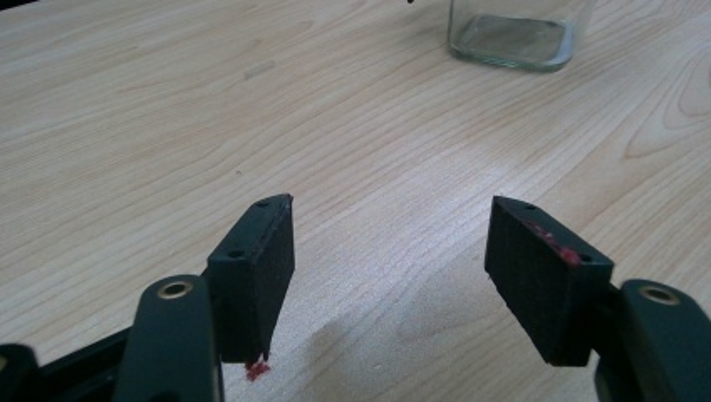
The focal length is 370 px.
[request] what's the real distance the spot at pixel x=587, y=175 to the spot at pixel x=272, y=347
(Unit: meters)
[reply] About 0.142 m, straight-line.
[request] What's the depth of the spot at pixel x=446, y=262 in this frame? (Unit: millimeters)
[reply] About 132 mm from the camera.
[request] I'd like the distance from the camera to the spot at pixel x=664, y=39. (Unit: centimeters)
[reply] Maybe 21.6 cm.
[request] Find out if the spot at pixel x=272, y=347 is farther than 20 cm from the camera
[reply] no
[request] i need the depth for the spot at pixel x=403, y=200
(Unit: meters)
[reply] Around 0.152 m.
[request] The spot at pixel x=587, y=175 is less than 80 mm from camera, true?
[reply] no
